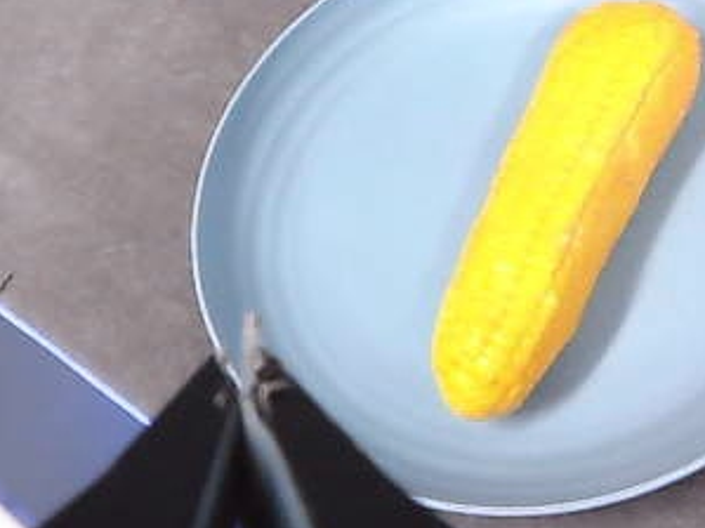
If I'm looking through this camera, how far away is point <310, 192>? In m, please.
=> Maybe 0.360 m.
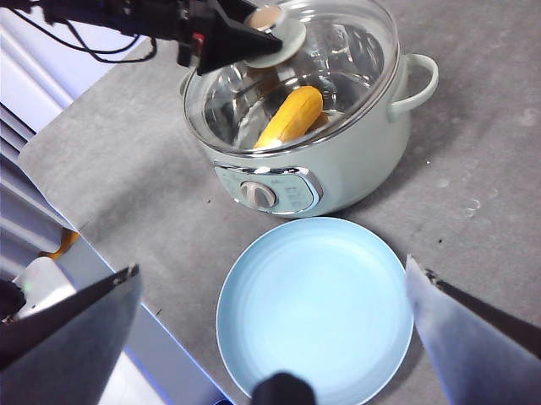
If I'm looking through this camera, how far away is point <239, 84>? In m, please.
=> Maybe 0.493 m.
